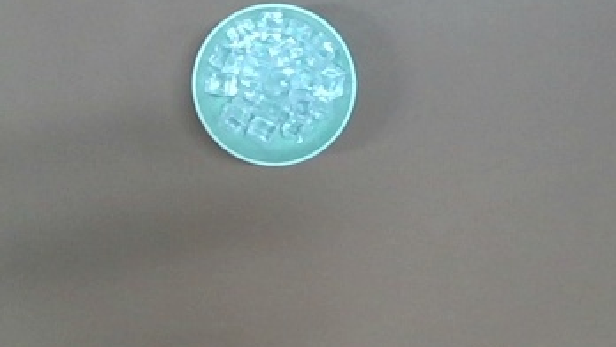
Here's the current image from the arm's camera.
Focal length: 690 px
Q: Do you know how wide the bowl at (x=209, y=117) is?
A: Approx. 14 cm.
